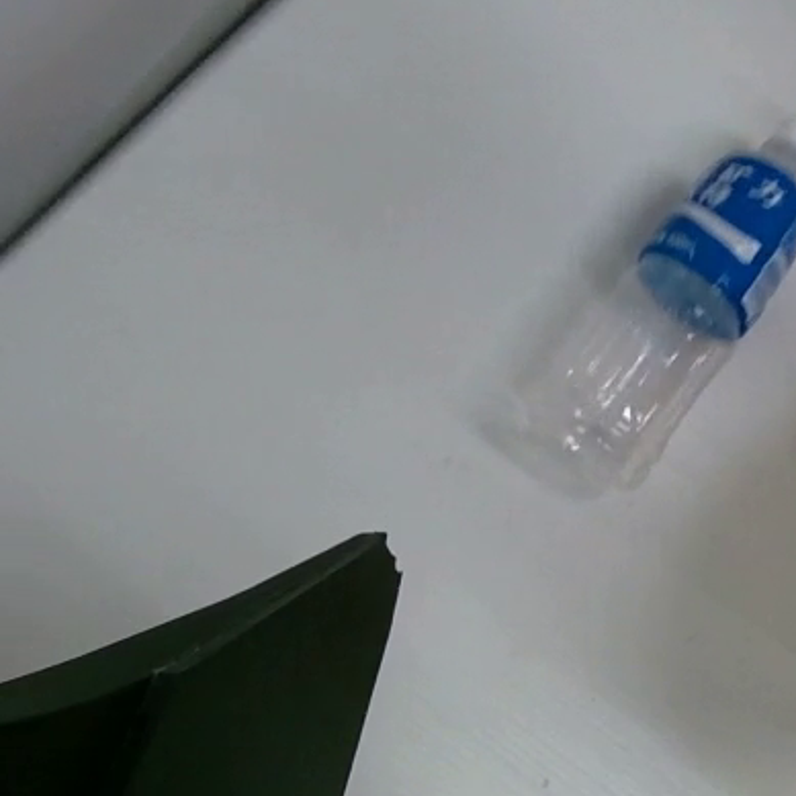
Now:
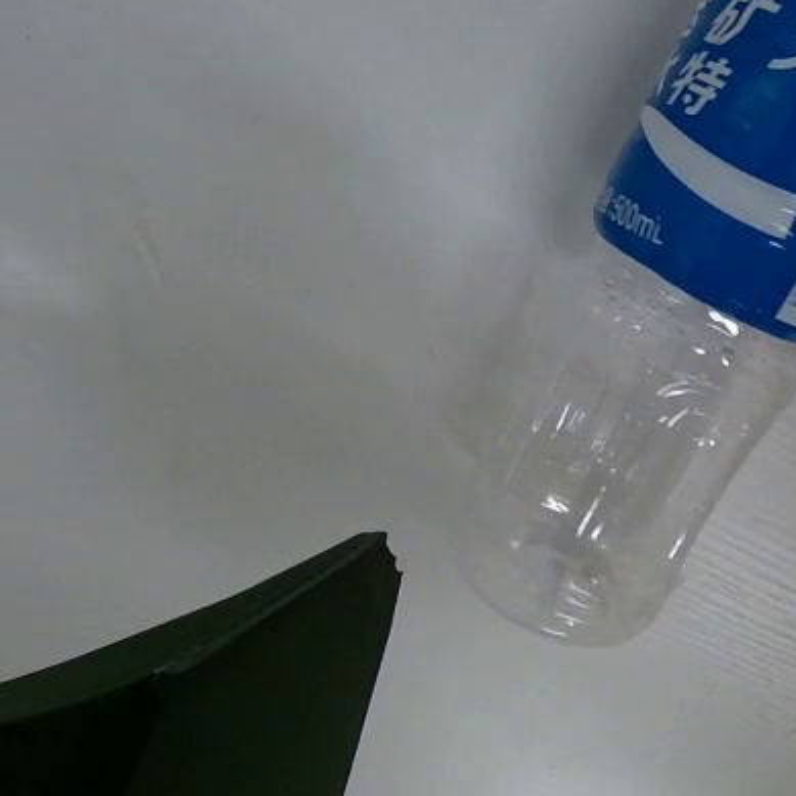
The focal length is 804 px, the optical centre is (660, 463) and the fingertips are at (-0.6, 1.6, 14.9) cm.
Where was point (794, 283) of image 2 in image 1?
[752, 284]
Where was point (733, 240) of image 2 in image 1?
[726, 258]
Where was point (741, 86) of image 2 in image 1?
[736, 198]
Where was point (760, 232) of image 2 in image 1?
[739, 256]
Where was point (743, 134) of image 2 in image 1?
[736, 215]
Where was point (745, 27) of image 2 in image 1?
[739, 176]
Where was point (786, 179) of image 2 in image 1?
[754, 235]
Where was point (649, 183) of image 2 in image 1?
[689, 227]
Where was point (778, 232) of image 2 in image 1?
[747, 258]
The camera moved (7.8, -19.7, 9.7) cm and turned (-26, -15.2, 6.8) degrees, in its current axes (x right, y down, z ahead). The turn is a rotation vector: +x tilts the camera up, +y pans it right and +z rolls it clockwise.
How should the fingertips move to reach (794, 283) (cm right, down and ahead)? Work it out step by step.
Same point in image 1: (752, 284)
Lens distortion: small
Without the rotation = (752, 284) rotated by (26, 15.2, -6.8) degrees = (983, -245)
Parallax in y = -245 − 283 = -528 px
Pixels from centre = -245 − 463 = -708 px
Depth = (focal length × move down − pixels from centre × move ahead) ÷ parallax = (804 × (-19.7) − (-708) × 9.7) ÷ (-528) = (-15838.8 − (-6867.6)) ÷ (-528) = -8971.2 ÷ (-528) = 17.0 cm
Right of the camera = (x − centre x) × depth ÷ focal length = (794 − 660) × 17.0 ÷ 804 = 2.8 cm
Down from the camera = (y − centre y) × depth ÷ focal length = (283 − 463) × 17.0 ÷ 804 = -3.8 cm
From the fingertips = (right, down, depth) − fingertips = (2.8, -3.8, 17.0) − (-0.6, 1.6, 14.9) = (3.4, -5.4, 2.1) cm
Would the fingertips close on that exact spot? no
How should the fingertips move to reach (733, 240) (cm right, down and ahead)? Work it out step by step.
Same point in image 1: (726, 258)
Lens distortion: small
Without the rotation = (726, 258) rotated by (26, 15.2, -6.8) degrees = (945, -279)
Parallax in y = -279 − 240 = -519 px
Pixels from centre = -279 − 463 = -742 px
Depth = (focal length × move down − pixels from centre × move ahead) ÷ parallax = (804 × (-19.7) − (-742) × 9.7) ÷ (-519) = (-15838.8 − (-7197.4)) ÷ (-519) = -8641.4 ÷ (-519) = 16.7 cm
Right of the camera = (x − centre x) × depth ÷ focal length = (733 − 660) × 16.7 ÷ 804 = 1.5 cm
Down from the camera = (y − centre y) × depth ÷ focal length = (240 − 463) × 16.7 ÷ 804 = -4.6 cm
From the fingertips = (right, down, depth) − fingertips = (1.5, -4.6, 16.7) − (-0.6, 1.6, 14.9) = (2.1, -6.2, 1.8) cm
Would the fingertips close on that exact spot? no
